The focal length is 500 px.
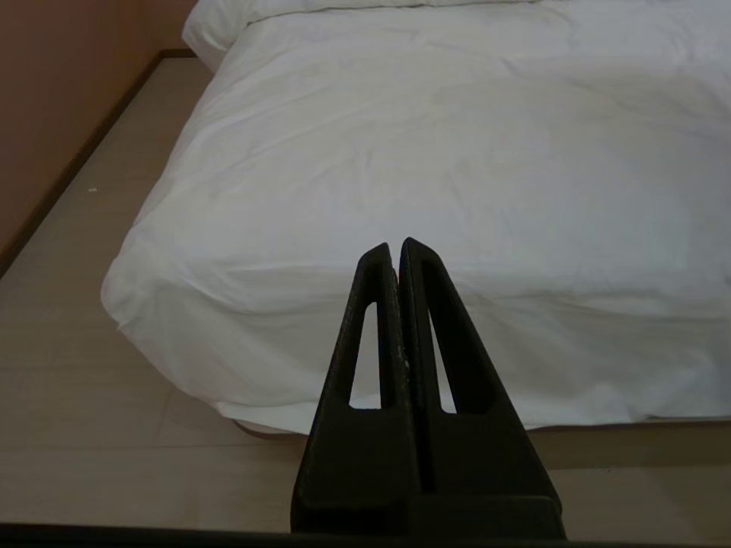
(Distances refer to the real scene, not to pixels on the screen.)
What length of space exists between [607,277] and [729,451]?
68.1 cm

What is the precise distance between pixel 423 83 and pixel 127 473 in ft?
2.97

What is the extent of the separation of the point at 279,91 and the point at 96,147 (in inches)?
53.86

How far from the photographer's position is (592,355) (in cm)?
58.4

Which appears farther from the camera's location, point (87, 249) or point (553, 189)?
point (87, 249)

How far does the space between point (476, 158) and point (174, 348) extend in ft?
1.49

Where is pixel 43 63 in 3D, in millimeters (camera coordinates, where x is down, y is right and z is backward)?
(-679, -1037, -1550)

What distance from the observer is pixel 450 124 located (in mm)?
727

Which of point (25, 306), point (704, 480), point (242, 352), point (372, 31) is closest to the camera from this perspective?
point (242, 352)

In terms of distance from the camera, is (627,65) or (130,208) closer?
(627,65)

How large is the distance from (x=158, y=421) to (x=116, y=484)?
141mm

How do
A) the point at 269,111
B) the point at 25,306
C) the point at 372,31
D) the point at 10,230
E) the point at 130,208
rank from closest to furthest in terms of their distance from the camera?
the point at 269,111 < the point at 372,31 < the point at 25,306 < the point at 10,230 < the point at 130,208

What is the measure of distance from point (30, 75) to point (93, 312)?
827mm

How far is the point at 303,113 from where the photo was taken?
0.75 m

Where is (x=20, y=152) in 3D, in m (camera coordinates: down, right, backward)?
(-0.362, -1.029, -1.430)

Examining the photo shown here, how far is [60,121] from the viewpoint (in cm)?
163.0

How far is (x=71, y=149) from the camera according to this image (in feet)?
5.56

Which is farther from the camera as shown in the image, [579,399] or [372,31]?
[372,31]

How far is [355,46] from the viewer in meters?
0.96

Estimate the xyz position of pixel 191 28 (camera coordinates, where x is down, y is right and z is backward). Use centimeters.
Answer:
(-60.8, -43.1, -120.6)

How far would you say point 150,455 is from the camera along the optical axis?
3.140ft

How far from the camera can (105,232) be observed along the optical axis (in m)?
1.47

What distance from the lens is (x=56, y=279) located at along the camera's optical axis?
131.7cm
